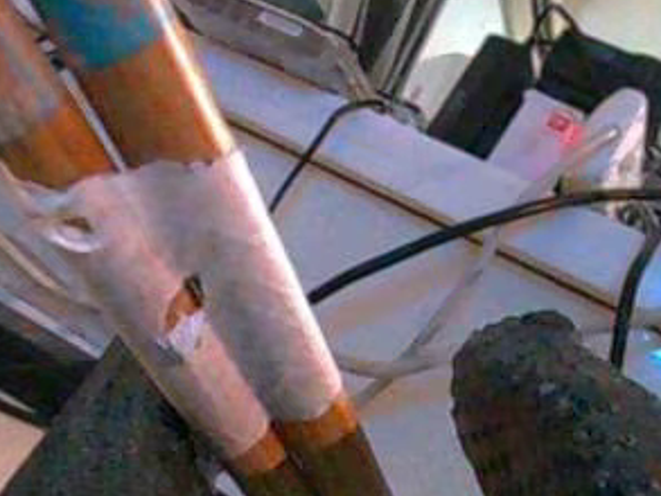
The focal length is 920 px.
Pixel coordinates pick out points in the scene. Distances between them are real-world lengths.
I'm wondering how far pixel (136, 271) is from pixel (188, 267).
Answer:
It comes to 0.4 centimetres.
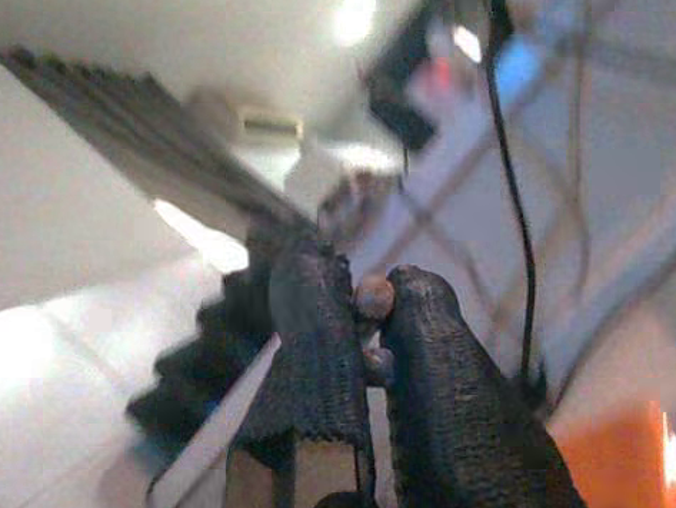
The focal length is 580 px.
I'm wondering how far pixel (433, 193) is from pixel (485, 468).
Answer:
It comes to 52.5 centimetres.
